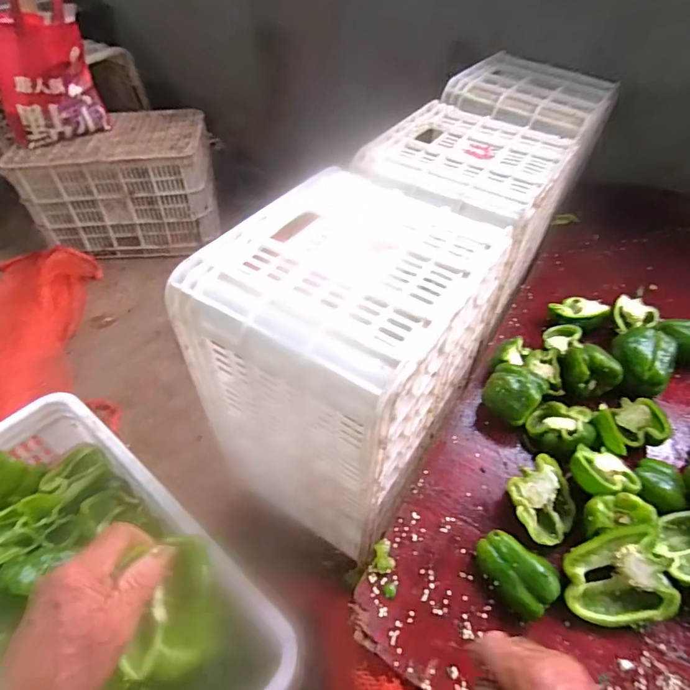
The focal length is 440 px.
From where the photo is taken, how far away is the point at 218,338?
49.7 centimetres

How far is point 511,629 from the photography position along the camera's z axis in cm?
46.2

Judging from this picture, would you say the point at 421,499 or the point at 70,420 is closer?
the point at 421,499

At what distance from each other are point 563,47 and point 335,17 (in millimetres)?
634

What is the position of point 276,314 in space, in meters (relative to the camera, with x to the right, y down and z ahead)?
(-0.072, -0.032, 0.461)

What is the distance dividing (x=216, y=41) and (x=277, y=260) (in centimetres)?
146.7

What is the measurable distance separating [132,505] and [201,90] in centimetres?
161.0

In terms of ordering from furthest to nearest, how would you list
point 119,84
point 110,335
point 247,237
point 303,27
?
point 119,84, point 303,27, point 110,335, point 247,237

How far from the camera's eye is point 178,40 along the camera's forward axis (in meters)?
1.61

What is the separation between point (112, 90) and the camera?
1.54 meters

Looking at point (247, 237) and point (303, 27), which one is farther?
point (303, 27)

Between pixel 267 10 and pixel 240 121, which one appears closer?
pixel 267 10

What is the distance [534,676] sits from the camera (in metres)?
0.30

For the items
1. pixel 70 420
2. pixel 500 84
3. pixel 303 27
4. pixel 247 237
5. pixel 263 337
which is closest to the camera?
pixel 263 337

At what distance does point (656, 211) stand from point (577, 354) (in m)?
0.52

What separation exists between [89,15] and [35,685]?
216.4cm

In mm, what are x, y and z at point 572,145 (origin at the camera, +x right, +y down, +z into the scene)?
(381, -334, 738)

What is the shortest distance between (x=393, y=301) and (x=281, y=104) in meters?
1.35

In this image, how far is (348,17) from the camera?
1262 mm

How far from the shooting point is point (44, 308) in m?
1.12

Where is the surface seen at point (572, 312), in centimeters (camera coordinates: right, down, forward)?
(37.2, -5.2, 72.2)

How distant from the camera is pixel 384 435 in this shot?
434 mm

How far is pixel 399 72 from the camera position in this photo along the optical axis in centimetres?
128.5
